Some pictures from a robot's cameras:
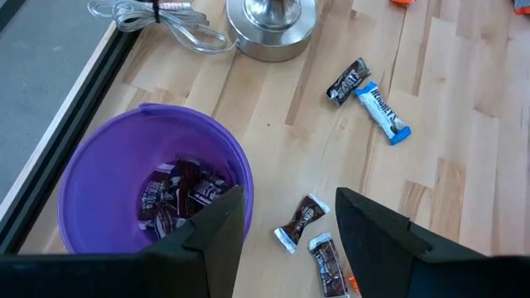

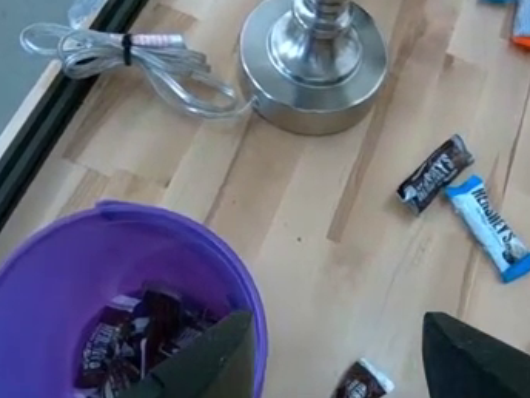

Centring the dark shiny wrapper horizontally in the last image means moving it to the left.
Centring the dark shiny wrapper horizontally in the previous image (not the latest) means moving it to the left.
